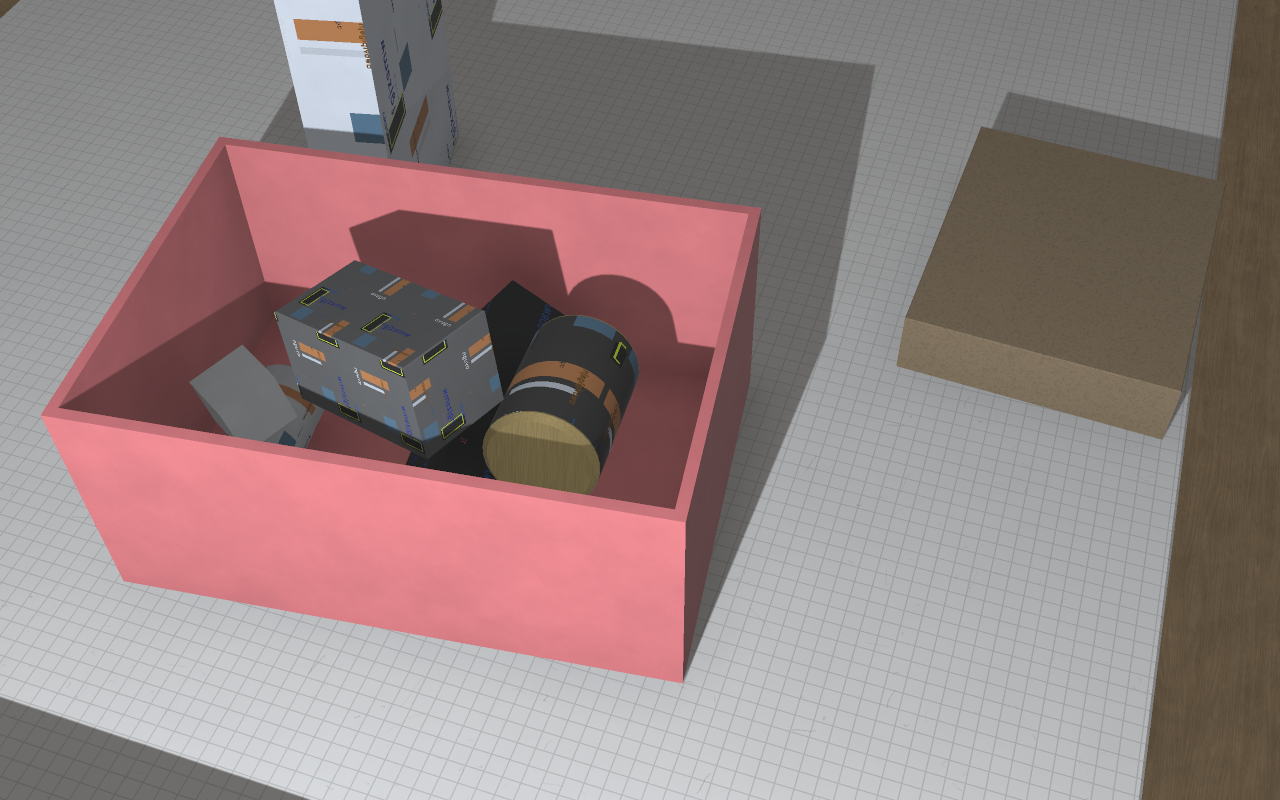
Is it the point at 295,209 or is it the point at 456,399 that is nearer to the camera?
the point at 456,399

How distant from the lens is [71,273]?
3.798 ft

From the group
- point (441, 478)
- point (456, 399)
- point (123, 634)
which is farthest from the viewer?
point (123, 634)

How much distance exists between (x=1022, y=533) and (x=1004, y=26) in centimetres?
59.5

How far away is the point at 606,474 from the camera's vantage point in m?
1.011

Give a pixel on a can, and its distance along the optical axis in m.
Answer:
[563,406], 0.858 m

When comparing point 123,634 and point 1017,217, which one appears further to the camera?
point 1017,217

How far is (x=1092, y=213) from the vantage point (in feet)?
3.646

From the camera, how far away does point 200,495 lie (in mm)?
861

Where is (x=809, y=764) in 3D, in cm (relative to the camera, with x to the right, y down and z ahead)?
(10.2, 21.9, 86.7)

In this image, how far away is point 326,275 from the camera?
42.24 inches

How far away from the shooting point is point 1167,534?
38.38 inches

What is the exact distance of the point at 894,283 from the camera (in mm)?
1138

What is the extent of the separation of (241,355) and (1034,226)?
59.4 cm

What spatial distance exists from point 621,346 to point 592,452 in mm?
94

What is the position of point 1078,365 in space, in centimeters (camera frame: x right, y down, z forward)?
(30.7, -2.4, 100.8)

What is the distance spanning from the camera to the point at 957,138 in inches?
49.42

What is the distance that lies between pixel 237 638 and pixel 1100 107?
862 millimetres
